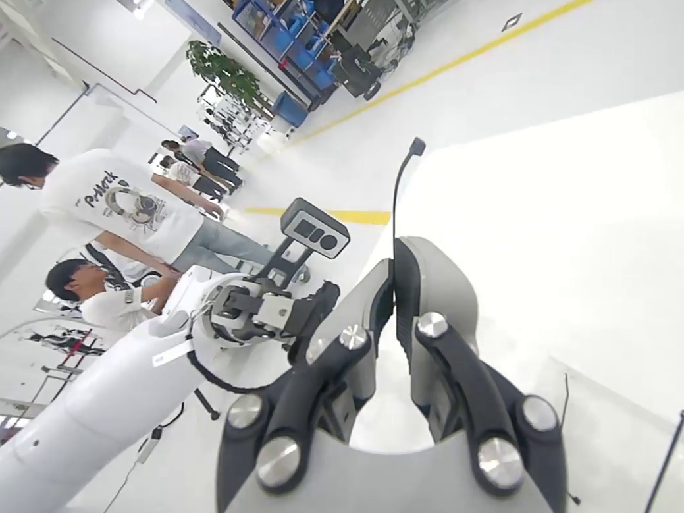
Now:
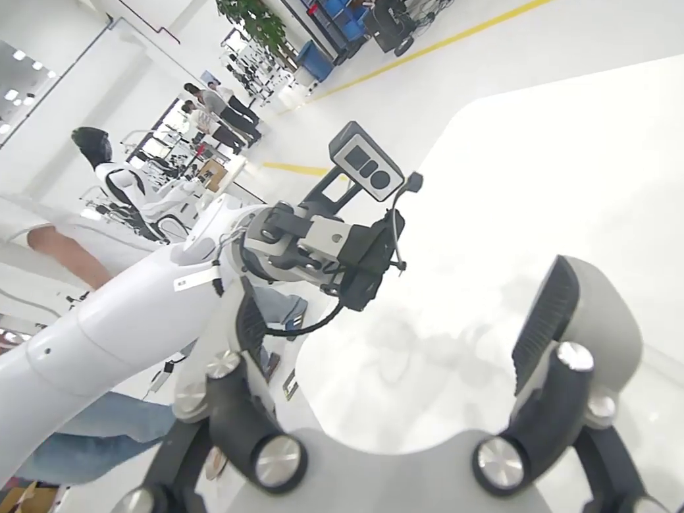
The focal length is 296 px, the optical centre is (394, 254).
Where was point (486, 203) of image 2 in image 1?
[452, 247]
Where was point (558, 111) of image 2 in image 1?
[505, 160]
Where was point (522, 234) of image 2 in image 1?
[485, 275]
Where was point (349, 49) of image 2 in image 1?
[322, 96]
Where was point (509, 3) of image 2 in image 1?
[462, 48]
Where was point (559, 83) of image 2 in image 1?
[503, 135]
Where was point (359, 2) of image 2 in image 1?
[326, 55]
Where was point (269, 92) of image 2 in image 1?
[247, 140]
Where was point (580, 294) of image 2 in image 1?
moved
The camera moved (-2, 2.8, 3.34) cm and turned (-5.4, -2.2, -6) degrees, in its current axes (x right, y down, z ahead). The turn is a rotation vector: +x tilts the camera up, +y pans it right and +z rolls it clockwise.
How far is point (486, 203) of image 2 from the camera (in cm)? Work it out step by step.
Same point in image 1: (452, 247)
Lens distortion: small
Without the rotation = (452, 247) rotated by (5.4, 2.2, 6) degrees = (466, 226)
Parallax in y = 226 - 203 = 23 px
Pixels from centre = 226 - 254 = -28 px
Depth = (focal length * move down - pixels from centre * move ahead) / parallax = (296 * 2.8 - (-28) * 3.34) / 23 = (828.8 - (-93.52)) / 23 = 922.32 / 23 = 40.1 cm
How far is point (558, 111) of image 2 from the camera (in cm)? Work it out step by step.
Same point in image 1: (505, 160)
Lens distortion: small
Without the rotation = (505, 160) rotated by (5.4, 2.2, 6) degrees = (533, 140)
Parallax in y = 140 - 111 = 29 px
Pixels from centre = 140 - 254 = -114 px
Depth = (focal length * move down - pixels from centre * move ahead) / parallax = (296 * 2.8 - (-114) * 3.34) / 29 = (828.8 - (-380.76)) / 29 = 1209.56 / 29 = 41.7 cm
